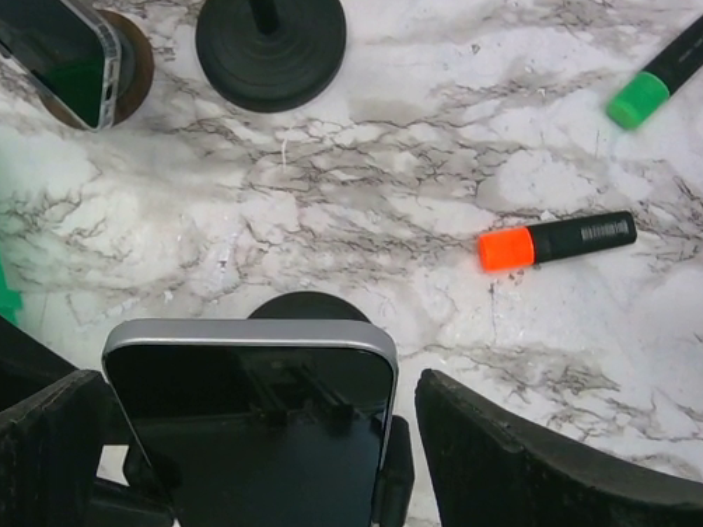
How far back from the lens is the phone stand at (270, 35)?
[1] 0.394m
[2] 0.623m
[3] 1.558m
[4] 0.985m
[1]
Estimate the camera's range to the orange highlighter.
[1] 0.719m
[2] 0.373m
[2]
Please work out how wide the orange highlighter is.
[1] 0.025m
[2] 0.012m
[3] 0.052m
[1]
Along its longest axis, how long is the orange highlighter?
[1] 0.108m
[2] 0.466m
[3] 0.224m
[1]
